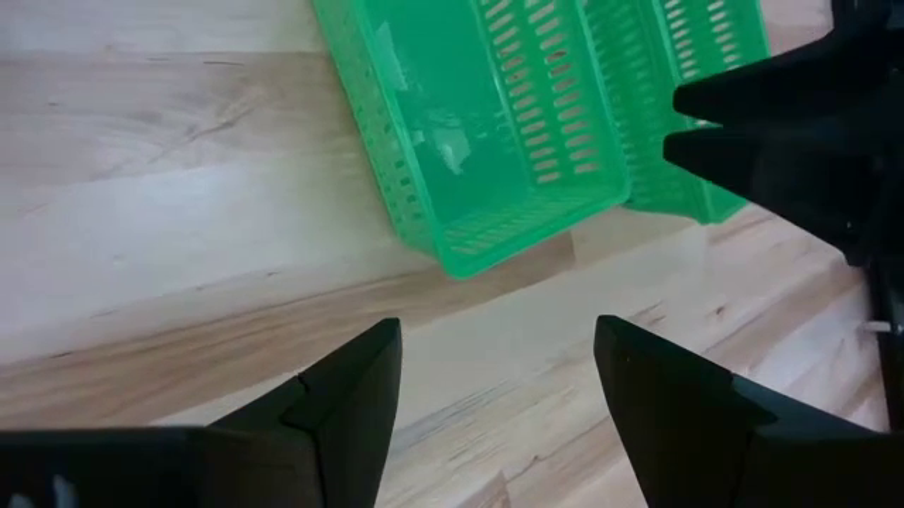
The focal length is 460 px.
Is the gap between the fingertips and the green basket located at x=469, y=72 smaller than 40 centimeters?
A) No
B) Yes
B
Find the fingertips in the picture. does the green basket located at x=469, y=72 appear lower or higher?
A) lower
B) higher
B
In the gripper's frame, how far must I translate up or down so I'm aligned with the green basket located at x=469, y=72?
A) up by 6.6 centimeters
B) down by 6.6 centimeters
A
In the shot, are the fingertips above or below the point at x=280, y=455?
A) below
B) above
B
